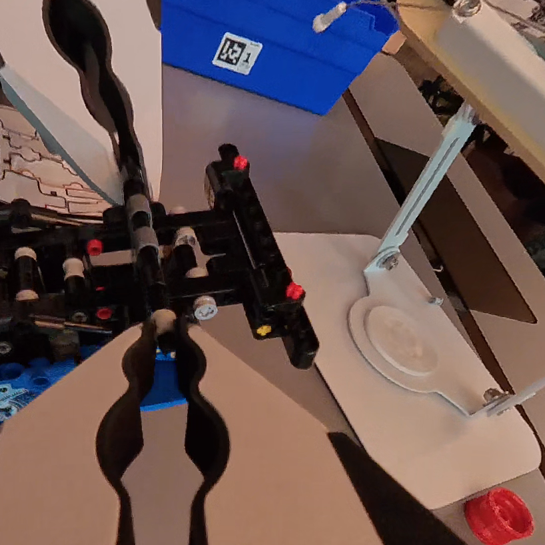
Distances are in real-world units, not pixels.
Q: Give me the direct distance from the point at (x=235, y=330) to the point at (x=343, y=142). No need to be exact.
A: 14 inches
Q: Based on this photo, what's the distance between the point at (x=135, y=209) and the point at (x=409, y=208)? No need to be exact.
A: 11 inches
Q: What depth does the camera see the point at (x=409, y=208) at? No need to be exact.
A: 17 inches
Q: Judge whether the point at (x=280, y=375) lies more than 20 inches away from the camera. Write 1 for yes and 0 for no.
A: 0
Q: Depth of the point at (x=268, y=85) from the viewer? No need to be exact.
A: 24 inches
